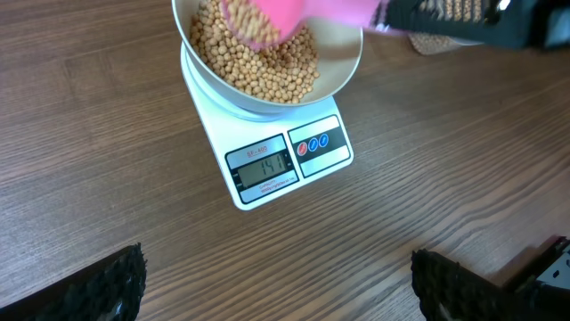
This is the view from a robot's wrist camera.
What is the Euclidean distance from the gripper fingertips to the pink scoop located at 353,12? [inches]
Roughly 7.1 inches

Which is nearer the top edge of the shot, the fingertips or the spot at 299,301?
The fingertips

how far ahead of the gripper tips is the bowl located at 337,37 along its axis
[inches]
Roughly 9.7 inches

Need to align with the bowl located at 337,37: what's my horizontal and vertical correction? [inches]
Right 2.1 inches / up 2.2 inches

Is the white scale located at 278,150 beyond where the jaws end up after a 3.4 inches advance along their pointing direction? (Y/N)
Y

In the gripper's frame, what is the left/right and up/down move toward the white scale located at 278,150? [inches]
Left 0.3 inches / down 2.1 inches

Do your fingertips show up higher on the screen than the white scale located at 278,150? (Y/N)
N

